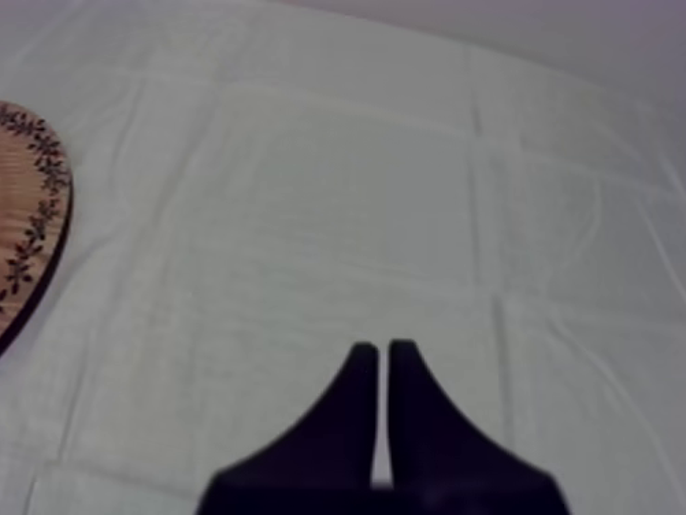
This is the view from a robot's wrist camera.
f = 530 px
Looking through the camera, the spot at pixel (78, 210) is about 34.7cm away.
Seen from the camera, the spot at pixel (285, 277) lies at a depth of 33.3cm.
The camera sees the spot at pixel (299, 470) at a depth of 6.2cm.
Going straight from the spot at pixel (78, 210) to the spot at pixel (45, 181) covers 3.9cm.
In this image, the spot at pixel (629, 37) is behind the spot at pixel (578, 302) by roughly 18.7cm.
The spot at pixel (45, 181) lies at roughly 34.9cm from the camera.
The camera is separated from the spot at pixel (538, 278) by 36.3cm.
